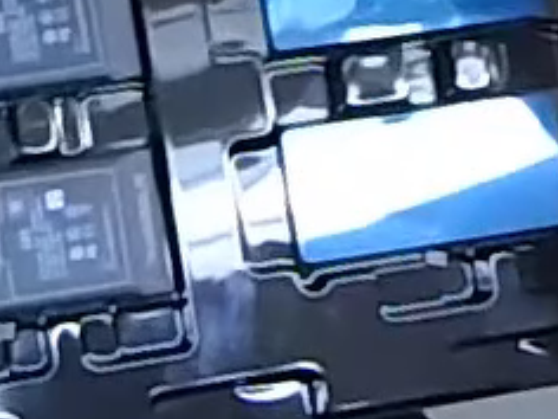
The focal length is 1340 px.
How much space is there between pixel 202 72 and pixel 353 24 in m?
0.042

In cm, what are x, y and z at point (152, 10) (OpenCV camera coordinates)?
(-3.2, -5.0, 33.6)

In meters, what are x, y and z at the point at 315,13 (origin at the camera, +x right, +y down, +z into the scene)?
(0.009, -0.050, 0.346)

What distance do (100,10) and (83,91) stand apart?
0.021 m

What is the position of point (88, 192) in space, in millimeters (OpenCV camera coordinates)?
(-47, -4, 331)

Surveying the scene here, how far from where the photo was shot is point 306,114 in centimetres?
34.4

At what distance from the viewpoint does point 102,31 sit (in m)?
0.335

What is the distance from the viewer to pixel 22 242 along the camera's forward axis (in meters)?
0.326

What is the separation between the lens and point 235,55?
1.116 ft

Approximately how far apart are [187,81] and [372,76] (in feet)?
0.162

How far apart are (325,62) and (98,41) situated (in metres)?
0.059

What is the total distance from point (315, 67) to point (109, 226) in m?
0.067

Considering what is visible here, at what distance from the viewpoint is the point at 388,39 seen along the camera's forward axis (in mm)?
349

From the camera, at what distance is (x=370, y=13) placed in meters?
0.348

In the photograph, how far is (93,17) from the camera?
33.5cm

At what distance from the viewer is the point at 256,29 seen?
343 millimetres

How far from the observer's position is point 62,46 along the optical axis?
0.333m
